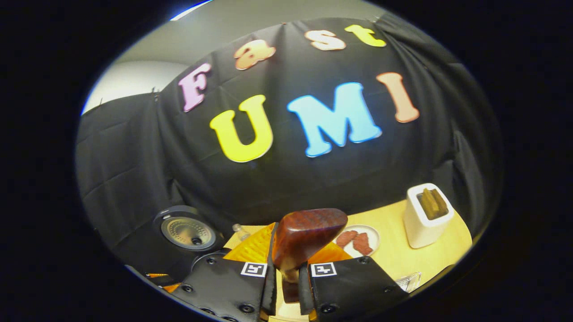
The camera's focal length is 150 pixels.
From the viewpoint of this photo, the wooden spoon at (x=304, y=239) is five centimetres away.
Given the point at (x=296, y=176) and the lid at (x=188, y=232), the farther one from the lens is the point at (x=296, y=176).
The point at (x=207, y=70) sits fifty-seven centimetres from the camera.
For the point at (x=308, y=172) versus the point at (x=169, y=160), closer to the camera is the point at (x=308, y=172).
